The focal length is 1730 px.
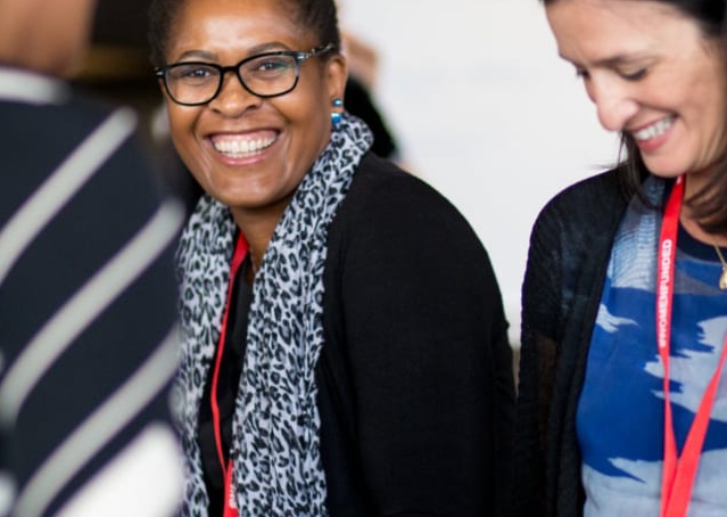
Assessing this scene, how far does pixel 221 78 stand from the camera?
2466 millimetres

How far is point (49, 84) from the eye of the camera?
3.69 feet

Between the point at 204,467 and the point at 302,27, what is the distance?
0.64 m

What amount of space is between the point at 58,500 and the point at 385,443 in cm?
121

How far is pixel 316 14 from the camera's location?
98.5 inches

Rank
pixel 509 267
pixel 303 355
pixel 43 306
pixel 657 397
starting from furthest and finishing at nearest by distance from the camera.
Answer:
1. pixel 509 267
2. pixel 303 355
3. pixel 657 397
4. pixel 43 306

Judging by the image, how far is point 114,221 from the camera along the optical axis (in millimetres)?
1085

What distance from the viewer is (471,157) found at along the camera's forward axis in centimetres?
597

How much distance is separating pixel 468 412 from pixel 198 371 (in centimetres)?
44

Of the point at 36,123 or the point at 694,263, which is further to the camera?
the point at 694,263

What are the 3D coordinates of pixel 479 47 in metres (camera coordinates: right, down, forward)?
(0.40, -0.72, 5.94)

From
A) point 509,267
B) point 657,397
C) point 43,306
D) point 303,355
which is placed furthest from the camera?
point 509,267

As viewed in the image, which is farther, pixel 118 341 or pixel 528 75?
pixel 528 75

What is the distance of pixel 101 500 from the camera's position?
1.05 metres

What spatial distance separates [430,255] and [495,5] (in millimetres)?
3788

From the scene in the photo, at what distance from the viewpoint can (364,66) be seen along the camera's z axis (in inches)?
162

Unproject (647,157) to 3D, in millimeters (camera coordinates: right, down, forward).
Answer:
(310, -110, 1886)

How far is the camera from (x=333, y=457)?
231cm

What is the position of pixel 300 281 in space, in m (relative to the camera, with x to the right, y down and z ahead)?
(-0.09, 0.03, 2.36)

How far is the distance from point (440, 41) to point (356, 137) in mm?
3451

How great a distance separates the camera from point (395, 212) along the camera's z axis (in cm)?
236

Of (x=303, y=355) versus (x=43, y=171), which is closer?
(x=43, y=171)

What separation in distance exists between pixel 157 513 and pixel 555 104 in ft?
16.4
